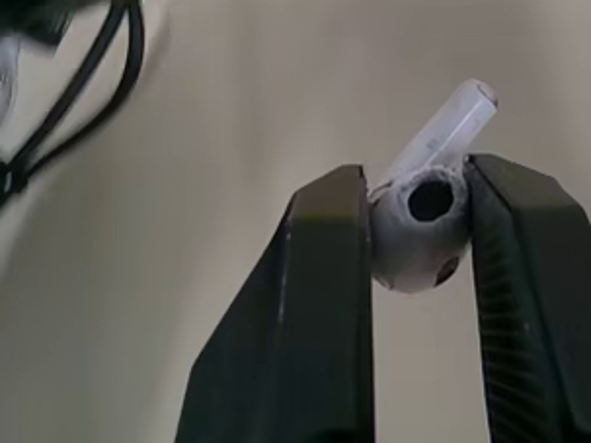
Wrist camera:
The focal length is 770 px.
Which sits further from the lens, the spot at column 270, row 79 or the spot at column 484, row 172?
the spot at column 270, row 79
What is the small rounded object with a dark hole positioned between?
It is between the two dark gripper fingers.
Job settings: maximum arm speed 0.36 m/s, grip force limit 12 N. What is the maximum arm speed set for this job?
0.36 m/s
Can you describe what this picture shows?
Two dark gripper fingers hold a small pale rounded object with a dark round hole and a whitish stem, above a plain light surface with black cables at the upper left.
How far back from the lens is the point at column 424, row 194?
97 mm
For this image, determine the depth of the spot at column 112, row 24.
265 mm
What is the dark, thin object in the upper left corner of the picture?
It is a pair of black cables or cords.
